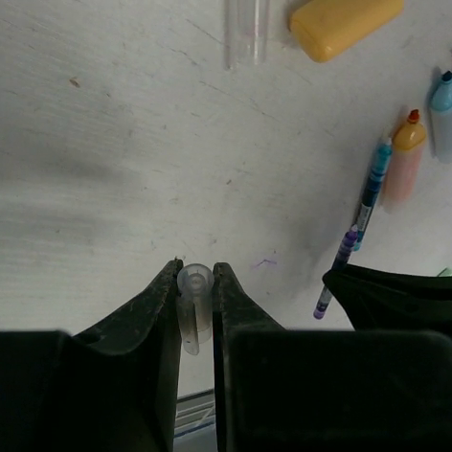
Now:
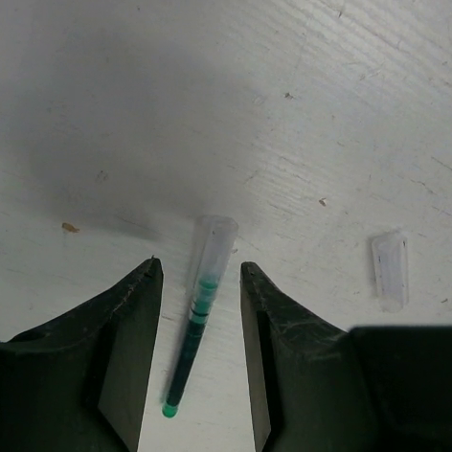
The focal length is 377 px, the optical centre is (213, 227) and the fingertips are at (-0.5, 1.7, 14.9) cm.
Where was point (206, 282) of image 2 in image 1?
out of view
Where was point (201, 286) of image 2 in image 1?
out of view
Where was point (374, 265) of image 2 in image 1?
[154, 155]
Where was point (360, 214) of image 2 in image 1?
[124, 94]
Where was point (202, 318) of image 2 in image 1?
out of view
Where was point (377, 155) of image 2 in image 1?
[126, 16]
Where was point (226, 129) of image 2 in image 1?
out of view
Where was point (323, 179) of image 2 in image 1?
[66, 49]
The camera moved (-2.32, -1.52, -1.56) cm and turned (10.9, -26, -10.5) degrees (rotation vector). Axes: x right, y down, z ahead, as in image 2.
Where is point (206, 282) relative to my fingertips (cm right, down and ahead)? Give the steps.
Same point in image 1: out of view, so can't triangulate
Depth by eye ≈ 16.5 cm
Right of the camera = (x - centre x) * depth / focal length = (206 - 213) * 16.5 / 377 = -0.3 cm
Down from the camera = (y - centre y) * depth / focal length = (282 - 227) * 16.5 / 377 = 2.4 cm
Offset = (right, down, depth) - fingertips = (-0.3, 2.4, 16.5) - (-0.5, 1.7, 14.9) = (0.2, 0.7, 1.6) cm
If I closed now, would that point be between the fingertips? maybe
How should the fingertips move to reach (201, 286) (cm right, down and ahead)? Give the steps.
Same point in image 1: out of view, so can't triangulate
Depth by eye ≈ 16.7 cm
Right of the camera = (x - centre x) * depth / focal length = (201 - 213) * 16.7 / 377 = -0.5 cm
Down from the camera = (y - centre y) * depth / focal length = (286 - 227) * 16.7 / 377 = 2.6 cm
Offset = (right, down, depth) - fingertips = (-0.5, 2.6, 16.7) - (-0.5, 1.7, 14.9) = (0.0, 0.9, 1.8) cm
If I closed now, would that point be between the fingertips? no
